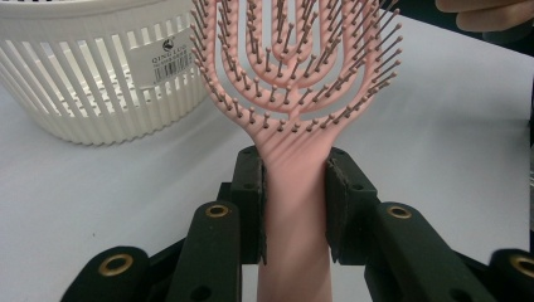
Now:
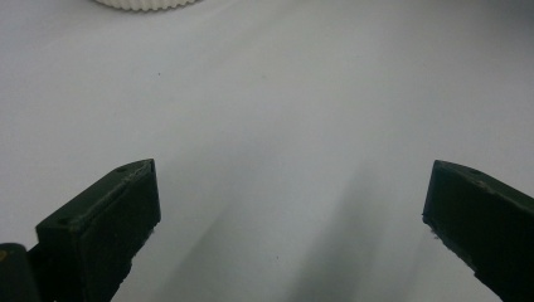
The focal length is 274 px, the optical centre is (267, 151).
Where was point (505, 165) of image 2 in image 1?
out of view
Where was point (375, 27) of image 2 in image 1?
hidden
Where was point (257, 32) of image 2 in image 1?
[214, 169]
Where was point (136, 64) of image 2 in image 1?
[73, 217]
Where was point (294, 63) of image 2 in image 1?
hidden
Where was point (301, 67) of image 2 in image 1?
hidden
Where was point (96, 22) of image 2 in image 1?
[44, 155]
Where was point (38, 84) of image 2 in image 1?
out of view
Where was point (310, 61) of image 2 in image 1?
hidden
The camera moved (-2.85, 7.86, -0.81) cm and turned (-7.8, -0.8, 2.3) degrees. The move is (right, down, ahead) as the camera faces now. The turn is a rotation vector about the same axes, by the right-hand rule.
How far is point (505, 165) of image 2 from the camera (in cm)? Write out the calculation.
Match in image 1: out of view, so can't triangulate
Depth ~ 15.6 cm
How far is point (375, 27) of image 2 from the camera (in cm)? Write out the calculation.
Match in image 1: hidden, so can't triangulate
Depth ~ 22.5 cm
